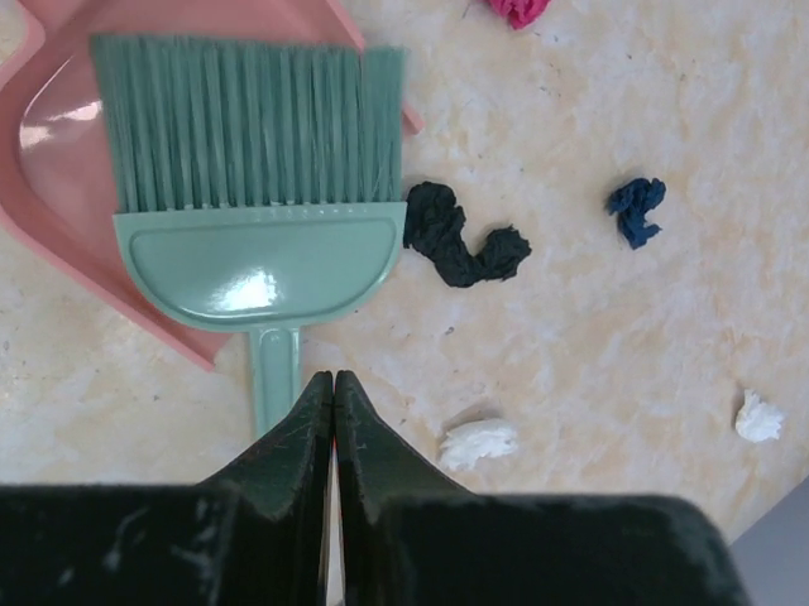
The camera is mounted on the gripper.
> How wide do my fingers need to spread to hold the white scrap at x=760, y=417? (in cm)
3.8 cm.
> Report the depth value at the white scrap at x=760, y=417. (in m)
0.441 m.
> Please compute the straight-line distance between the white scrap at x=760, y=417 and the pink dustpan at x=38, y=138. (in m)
0.533 m.
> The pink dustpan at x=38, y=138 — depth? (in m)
0.196 m.
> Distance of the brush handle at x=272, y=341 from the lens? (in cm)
22.9 cm.
